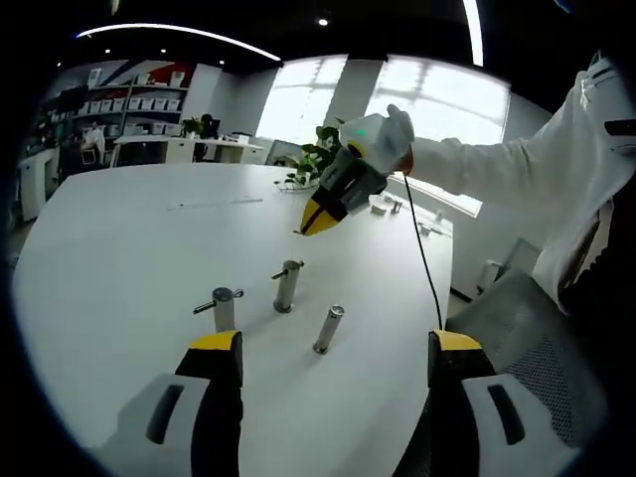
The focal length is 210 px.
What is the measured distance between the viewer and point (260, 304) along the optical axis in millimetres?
247

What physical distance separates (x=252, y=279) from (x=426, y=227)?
866 mm

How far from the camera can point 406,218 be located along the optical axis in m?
1.087

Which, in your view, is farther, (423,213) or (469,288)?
(469,288)

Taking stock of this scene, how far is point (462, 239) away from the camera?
2068 millimetres

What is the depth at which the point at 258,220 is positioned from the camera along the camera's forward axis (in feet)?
1.559

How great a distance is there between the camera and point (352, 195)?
0.879 ft

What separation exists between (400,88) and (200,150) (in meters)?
3.277

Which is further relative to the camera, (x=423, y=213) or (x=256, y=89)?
(x=256, y=89)

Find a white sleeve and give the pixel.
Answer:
(517, 160)

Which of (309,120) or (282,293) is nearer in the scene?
(282,293)

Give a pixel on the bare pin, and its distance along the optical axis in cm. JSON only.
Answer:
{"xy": [328, 329], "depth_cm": 19.7}

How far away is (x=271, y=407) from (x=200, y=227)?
34.9cm

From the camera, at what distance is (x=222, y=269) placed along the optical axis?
27.7 centimetres

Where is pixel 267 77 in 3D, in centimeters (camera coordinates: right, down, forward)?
(-141.2, -368.6, 342.4)

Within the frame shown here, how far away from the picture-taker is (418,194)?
2.277m

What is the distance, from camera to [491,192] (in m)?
0.261

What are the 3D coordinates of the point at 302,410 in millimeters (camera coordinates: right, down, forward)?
(-26, 148, 141)

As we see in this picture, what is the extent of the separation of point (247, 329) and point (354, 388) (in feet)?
0.428
